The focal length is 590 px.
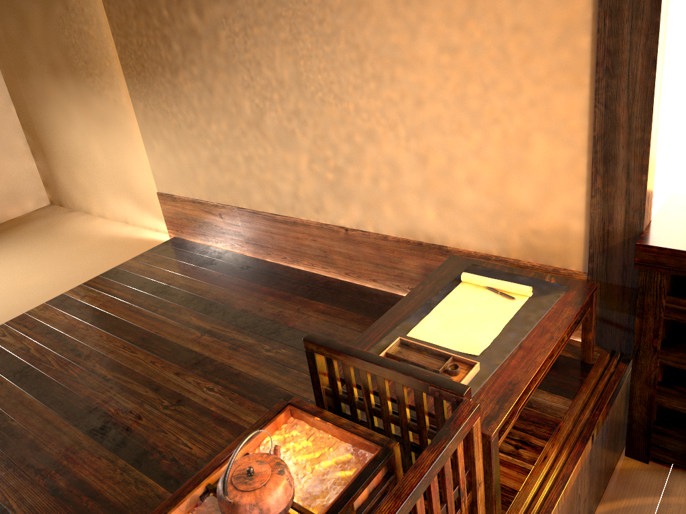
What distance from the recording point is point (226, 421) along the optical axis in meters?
2.28

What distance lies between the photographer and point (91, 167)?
177 inches

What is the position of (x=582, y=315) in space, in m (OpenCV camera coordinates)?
(0.86, 0.27, 2.14)

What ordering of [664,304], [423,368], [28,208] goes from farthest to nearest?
[28,208] → [664,304] → [423,368]

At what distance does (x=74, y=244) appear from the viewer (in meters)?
4.29

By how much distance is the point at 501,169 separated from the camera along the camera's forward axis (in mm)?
2331

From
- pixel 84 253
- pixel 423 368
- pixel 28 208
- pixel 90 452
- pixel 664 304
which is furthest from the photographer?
pixel 28 208

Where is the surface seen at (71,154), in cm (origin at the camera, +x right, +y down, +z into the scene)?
(-210, -66, 460)

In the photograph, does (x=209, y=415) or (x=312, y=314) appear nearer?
(x=209, y=415)

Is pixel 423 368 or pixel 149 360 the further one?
pixel 149 360

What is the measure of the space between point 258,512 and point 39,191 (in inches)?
178

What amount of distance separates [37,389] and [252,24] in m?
1.94

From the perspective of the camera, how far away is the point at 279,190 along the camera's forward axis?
3.21 m

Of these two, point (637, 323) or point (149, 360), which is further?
point (149, 360)

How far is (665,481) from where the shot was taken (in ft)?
7.46

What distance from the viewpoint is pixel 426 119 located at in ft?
8.03

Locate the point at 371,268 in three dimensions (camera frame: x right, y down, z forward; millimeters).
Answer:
(144, 143, 2997)

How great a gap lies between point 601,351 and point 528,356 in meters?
0.67

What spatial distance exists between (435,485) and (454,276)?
1.11 metres

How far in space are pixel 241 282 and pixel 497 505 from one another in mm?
1973

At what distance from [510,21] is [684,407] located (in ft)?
5.01

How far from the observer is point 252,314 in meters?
2.97

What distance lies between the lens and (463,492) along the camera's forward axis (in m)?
1.50
